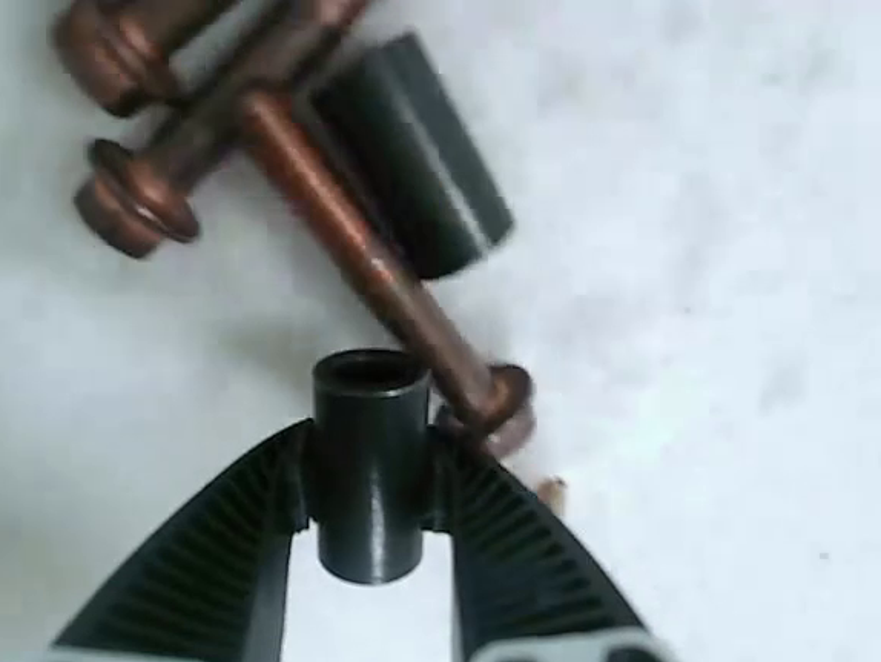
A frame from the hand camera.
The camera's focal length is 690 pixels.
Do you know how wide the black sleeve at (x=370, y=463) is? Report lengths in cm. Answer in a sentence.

The real width of the black sleeve at (x=370, y=463) is roughly 2.2 cm.

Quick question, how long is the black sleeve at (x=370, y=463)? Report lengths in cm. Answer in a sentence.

The overall length of the black sleeve at (x=370, y=463) works out to 4.1 cm.

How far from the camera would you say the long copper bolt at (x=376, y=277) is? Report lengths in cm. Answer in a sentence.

The estimated depth of the long copper bolt at (x=376, y=277) from the camera is 11.3 cm.

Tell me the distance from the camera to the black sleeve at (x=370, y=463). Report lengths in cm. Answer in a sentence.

The camera sees the black sleeve at (x=370, y=463) at a depth of 11.5 cm.

